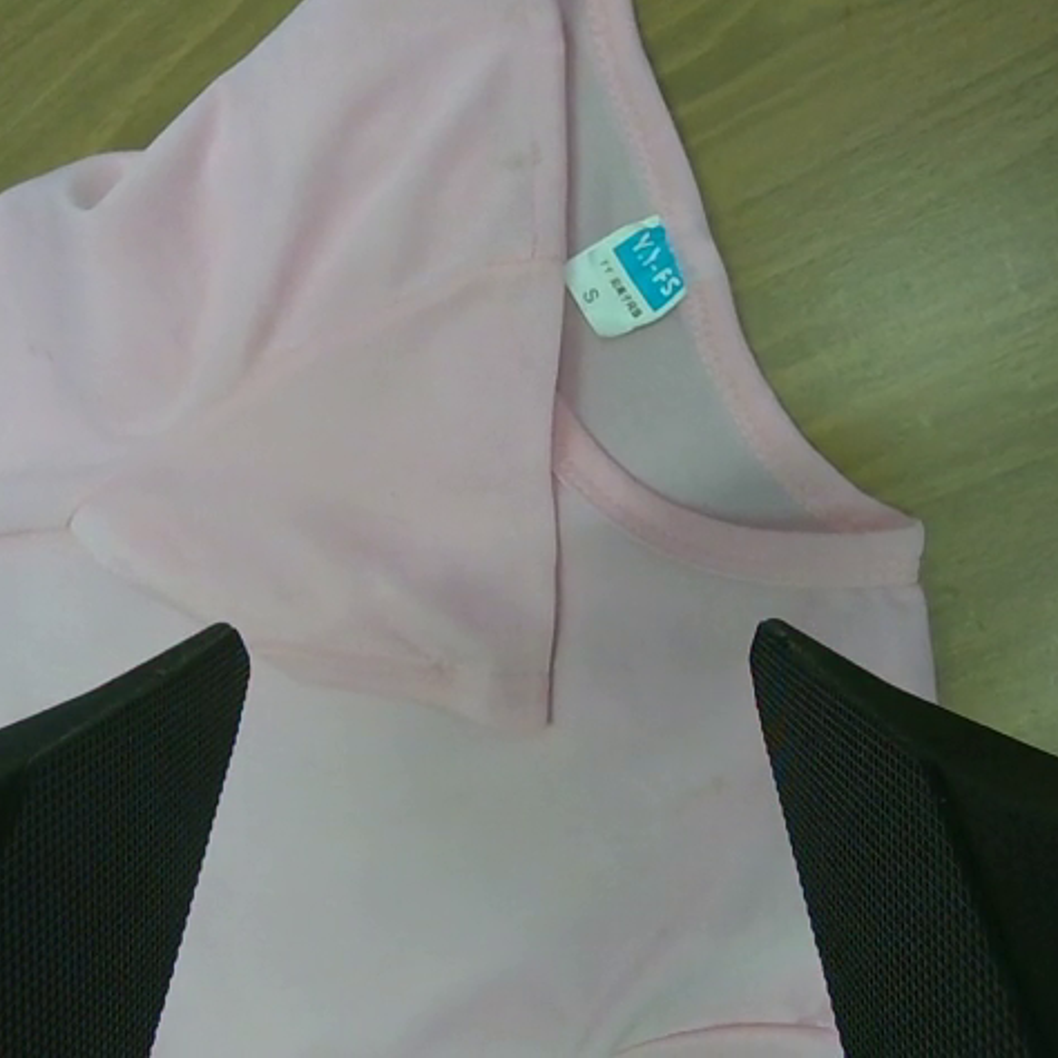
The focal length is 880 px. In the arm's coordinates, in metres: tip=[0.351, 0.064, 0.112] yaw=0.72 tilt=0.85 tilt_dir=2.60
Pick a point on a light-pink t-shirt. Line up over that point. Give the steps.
Light-pink t-shirt: pixel (262, 371)
Where the gripper would land: (623, 571)
Error right in the picture ≈ -0.112 m
Error up in the picture ≈ 0.059 m
Picture right, in the arm's axes = (cos(yaw), sin(yaw)) = (cos(0.72), sin(0.72)) = (0.752, 0.659)
Picture up, in the arm's axes = (-sin(yaw), cos(yaw)) = (-0.659, 0.752)
Move = error right * picture right + error up * picture up = -0.112 * (0.752, 0.659) + 0.059 * (-0.659, 0.752) = (-0.123, -0.029) m
Goal = tip + move = (0.351, 0.064) + (-0.123, -0.029) = (0.228, 0.035) m
Length of the move = sqrt((-0.123)^2 + (-0.029)^2) = 0.126 m
Lined up before moving (within 0.02 m)? 0.126 >= 0.02, so no
